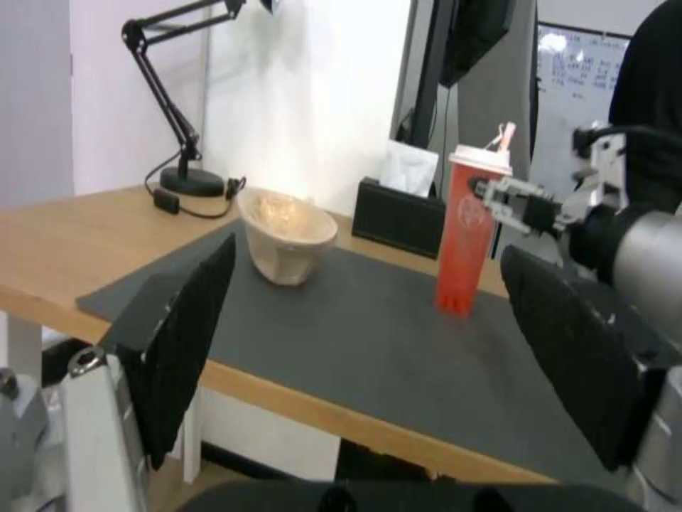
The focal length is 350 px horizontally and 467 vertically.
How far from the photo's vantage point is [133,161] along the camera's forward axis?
0.989m

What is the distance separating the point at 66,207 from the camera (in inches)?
22.12

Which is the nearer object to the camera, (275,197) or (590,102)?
(275,197)

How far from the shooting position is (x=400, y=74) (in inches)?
34.67

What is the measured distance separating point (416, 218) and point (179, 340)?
2.253 ft

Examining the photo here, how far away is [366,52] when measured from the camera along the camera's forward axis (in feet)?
2.836

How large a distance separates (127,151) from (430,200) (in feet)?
2.782

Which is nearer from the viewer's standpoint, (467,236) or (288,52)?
(467,236)

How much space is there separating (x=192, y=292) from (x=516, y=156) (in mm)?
1919

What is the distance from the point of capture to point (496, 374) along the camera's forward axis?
40.8 centimetres

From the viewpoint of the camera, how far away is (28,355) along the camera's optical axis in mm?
421

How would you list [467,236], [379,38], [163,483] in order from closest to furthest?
[467,236] → [379,38] → [163,483]

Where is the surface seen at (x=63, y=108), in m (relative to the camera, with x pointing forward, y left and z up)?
(0.957, 0.767, 0.307)

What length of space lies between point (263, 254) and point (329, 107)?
53.5 centimetres

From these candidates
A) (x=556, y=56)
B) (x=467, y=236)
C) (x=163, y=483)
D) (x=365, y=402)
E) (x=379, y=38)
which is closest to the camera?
(x=365, y=402)

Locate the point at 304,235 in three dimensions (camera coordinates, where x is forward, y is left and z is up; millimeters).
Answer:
(559, 56, 25)

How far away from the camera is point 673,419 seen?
0.236 feet

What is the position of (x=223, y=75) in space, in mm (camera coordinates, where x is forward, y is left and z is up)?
(935, 313, 365)

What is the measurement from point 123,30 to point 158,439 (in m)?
0.891

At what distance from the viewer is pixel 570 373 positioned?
0.098 m

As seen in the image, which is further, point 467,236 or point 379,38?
point 379,38

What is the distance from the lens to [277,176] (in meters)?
0.954

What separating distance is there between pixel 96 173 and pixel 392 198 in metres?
0.877
